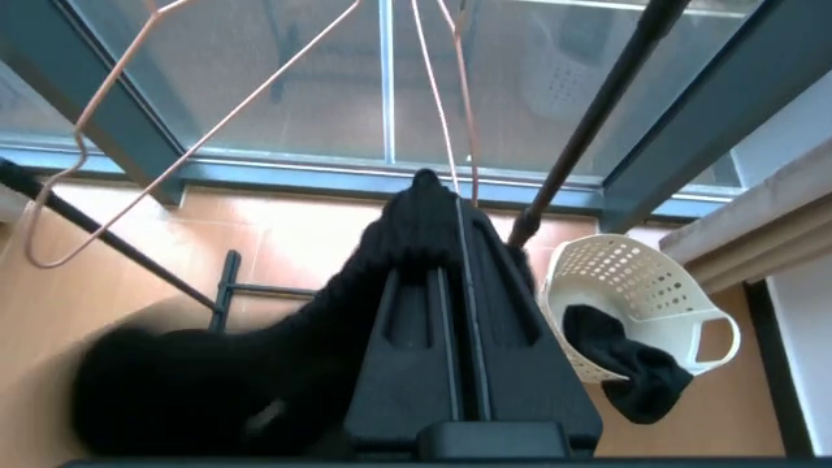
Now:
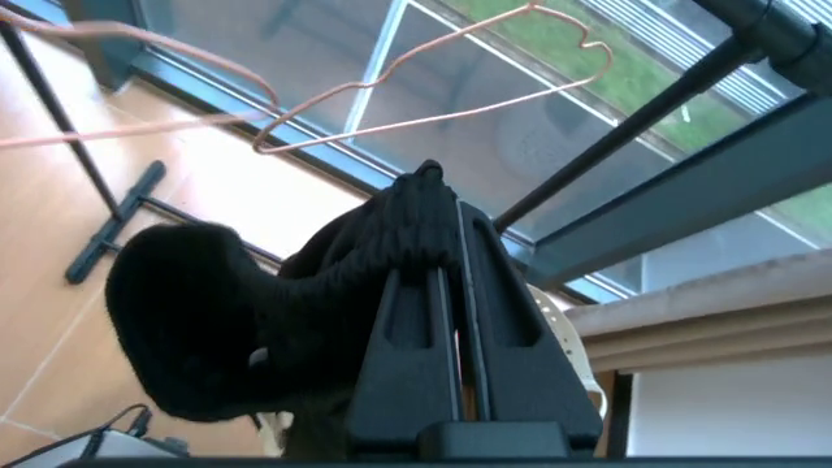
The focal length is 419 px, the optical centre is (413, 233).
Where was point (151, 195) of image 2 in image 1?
[237, 282]
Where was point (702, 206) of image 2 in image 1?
[767, 84]
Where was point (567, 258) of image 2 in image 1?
[642, 186]
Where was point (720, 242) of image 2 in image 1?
[813, 107]
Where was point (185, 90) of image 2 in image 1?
[232, 180]
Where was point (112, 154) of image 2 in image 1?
[193, 261]
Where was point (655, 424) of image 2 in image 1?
[811, 327]
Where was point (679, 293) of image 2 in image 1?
[779, 183]
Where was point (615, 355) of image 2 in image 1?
[736, 267]
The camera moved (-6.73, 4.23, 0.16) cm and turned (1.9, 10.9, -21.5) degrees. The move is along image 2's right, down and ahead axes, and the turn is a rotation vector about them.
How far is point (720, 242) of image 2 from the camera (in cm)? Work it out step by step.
Match in image 1: (813, 107)
Lens distortion: small
With the camera's turn undone = (813, 107) rotated by (-1.9, -10.9, 21.5) degrees = (695, 257)
Shift in x = 695 - 720 = -25 px
Pixels from centre = 695 - 413 = 282 px
Depth = (focal length * move right - pixels from centre * move ahead) / shift = (419 * (-6.73) - 282 * 0.16) / (-25) = (-2819.87 - 45.12) / (-25) = -2864.99 / (-25) = 114.6 cm
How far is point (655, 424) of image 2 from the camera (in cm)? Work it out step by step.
Match in image 1: (811, 327)
Lens distortion: small
With the camera's turn undone = (811, 327) rotated by (-1.9, -10.9, 21.5) degrees = (633, 438)
Shift in x = 633 - 655 = -22 px
Pixels from centre = 633 - 413 = 220 px
Depth = (focal length * move right - pixels from centre * move ahead) / shift = (419 * (-6.73) - 220 * 0.16) / (-22) = (-2819.87 - 35.2) / (-22) = -2855.07 / (-22) = 129.8 cm
